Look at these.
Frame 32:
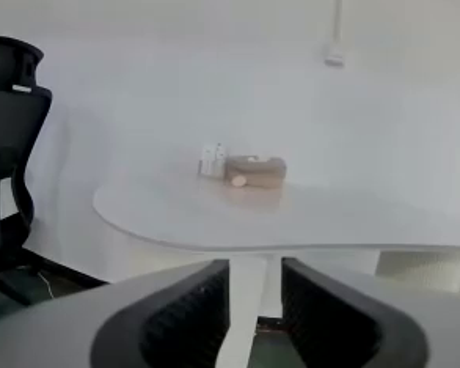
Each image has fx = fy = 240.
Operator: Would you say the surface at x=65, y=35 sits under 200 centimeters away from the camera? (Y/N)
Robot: Y
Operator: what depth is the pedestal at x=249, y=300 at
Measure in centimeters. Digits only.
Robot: 58.3
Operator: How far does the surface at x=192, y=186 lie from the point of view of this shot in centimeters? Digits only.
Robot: 73.3
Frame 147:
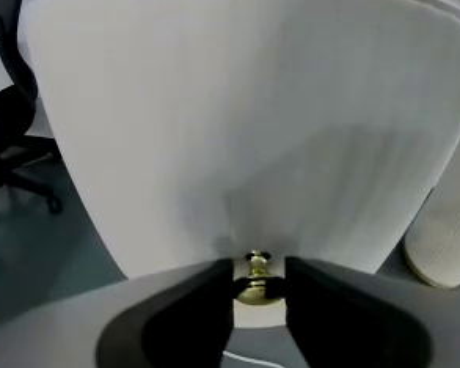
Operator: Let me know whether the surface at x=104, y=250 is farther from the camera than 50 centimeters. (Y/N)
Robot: Y
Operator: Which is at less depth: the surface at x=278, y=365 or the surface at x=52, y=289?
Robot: surface at x=278, y=365
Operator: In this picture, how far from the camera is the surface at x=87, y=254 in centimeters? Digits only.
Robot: 70.5
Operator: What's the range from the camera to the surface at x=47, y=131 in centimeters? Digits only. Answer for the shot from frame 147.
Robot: 101.6
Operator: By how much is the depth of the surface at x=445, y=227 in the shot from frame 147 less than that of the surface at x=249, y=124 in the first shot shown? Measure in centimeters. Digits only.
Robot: 39.7
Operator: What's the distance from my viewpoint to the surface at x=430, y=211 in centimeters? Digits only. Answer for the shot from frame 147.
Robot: 58.1
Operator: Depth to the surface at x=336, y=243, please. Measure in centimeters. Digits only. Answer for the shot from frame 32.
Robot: 43.1
